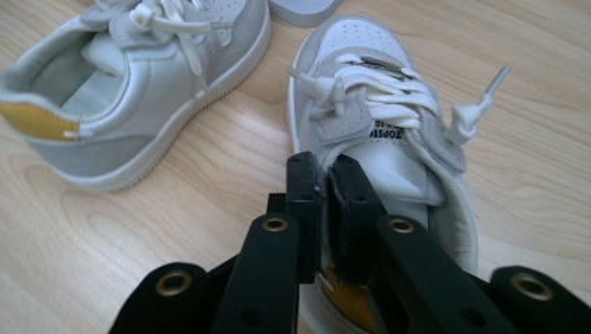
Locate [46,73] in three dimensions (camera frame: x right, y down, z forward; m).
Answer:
(-0.123, -0.047, 0.149)

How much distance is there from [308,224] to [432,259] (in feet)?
0.103

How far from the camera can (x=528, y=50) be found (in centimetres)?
21.6

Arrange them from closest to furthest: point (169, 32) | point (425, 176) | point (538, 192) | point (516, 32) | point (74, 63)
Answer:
point (425, 176)
point (169, 32)
point (74, 63)
point (538, 192)
point (516, 32)

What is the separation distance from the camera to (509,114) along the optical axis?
19.8 centimetres

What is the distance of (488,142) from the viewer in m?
0.191

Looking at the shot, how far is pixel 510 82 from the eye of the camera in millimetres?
207

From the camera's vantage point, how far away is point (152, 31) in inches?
5.24

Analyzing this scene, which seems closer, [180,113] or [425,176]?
[425,176]

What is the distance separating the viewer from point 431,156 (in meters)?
0.108

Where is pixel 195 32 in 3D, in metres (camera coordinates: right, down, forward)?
(-0.045, -0.061, 0.137)

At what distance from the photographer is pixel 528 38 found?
220mm

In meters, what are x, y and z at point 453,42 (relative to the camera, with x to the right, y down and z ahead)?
(0.115, -0.090, 0.218)

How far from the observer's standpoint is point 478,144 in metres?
0.190

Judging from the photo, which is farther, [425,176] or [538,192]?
[538,192]

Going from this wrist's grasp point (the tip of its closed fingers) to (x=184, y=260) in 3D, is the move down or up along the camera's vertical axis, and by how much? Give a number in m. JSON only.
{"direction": "down", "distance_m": 0.044}

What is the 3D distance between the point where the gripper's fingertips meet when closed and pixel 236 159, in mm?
85

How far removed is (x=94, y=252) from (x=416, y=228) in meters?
0.169

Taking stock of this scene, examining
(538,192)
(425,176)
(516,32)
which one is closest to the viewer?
(425,176)

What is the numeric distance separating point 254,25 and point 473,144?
155 mm

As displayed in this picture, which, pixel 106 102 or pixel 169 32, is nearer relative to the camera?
pixel 169 32

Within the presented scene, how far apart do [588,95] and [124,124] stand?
0.286m

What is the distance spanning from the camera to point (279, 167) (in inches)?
7.19

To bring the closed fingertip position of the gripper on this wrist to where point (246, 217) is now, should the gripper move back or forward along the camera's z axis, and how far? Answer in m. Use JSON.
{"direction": "forward", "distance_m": 0.059}

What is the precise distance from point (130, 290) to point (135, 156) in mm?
70

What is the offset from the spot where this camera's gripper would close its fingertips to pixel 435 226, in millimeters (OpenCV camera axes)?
(45, 16, 3)
